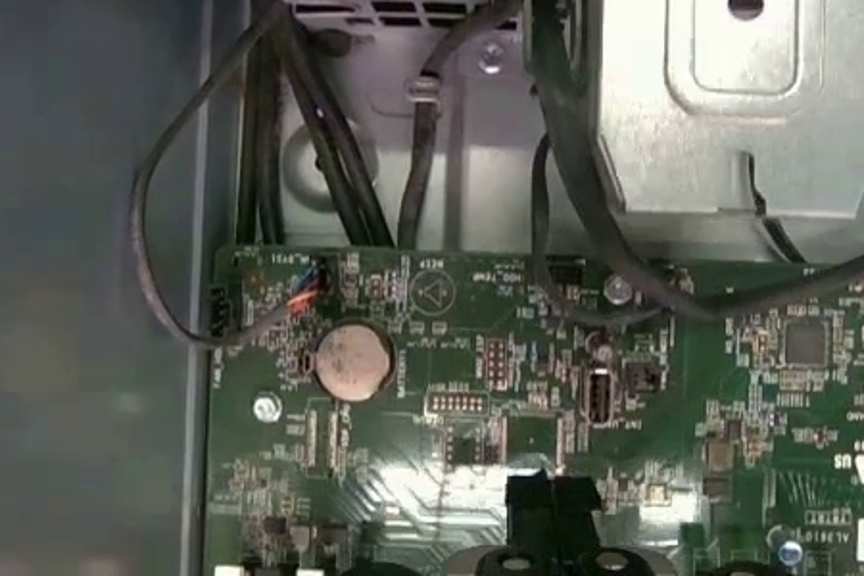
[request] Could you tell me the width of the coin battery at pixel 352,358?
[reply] ~2.0cm
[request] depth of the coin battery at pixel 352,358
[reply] ~20.3cm
